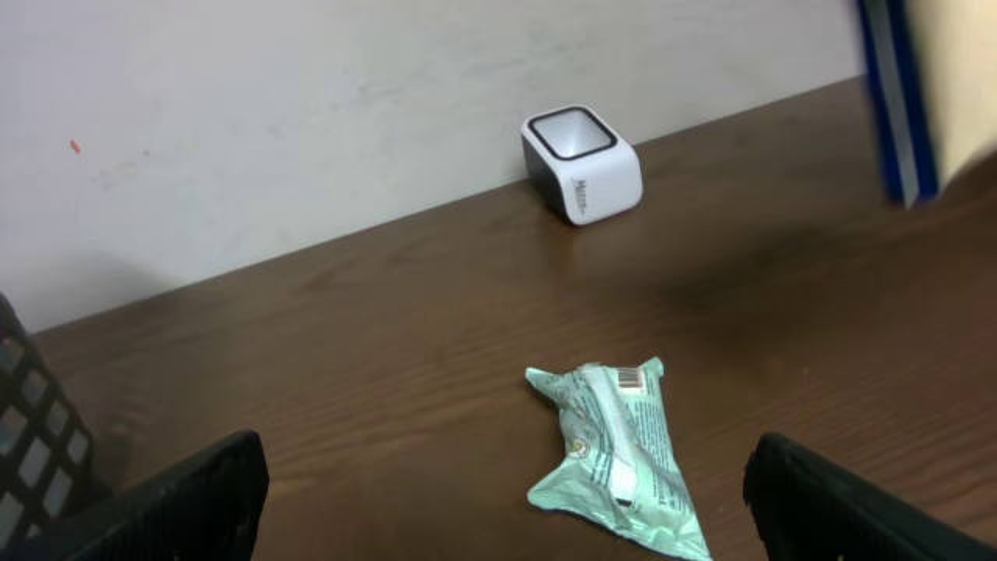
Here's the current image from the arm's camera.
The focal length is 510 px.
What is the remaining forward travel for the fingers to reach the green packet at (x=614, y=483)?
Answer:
The green packet at (x=614, y=483): 0.095m.
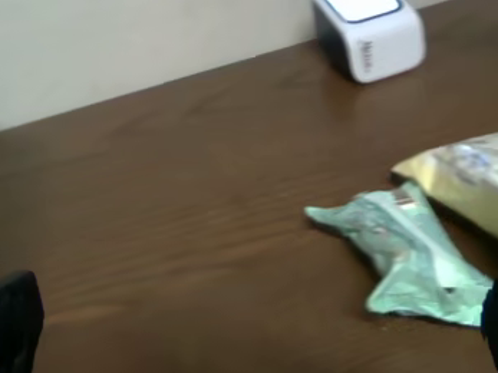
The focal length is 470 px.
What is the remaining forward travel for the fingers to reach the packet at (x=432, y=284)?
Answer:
The packet at (x=432, y=284): 0.119m.
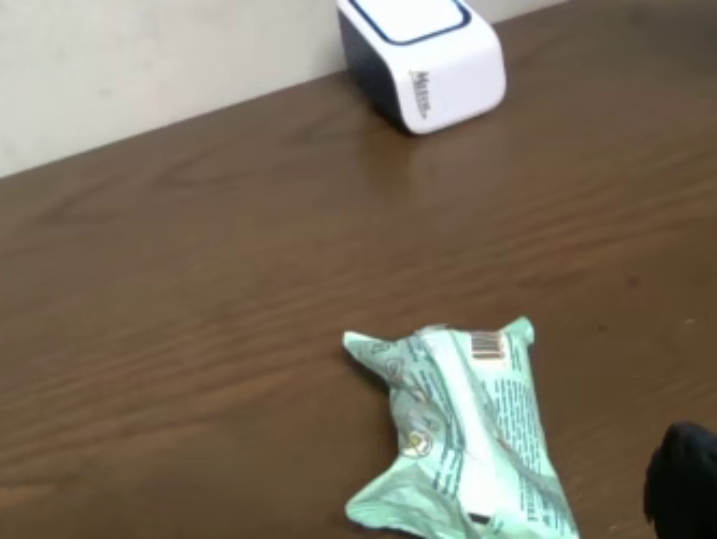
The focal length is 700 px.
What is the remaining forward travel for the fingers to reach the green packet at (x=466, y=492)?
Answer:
The green packet at (x=466, y=492): 0.095m.
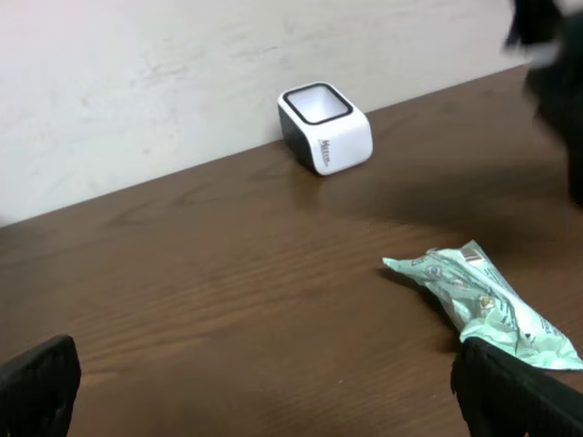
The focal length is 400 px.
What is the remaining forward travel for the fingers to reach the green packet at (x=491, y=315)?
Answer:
The green packet at (x=491, y=315): 0.142m.
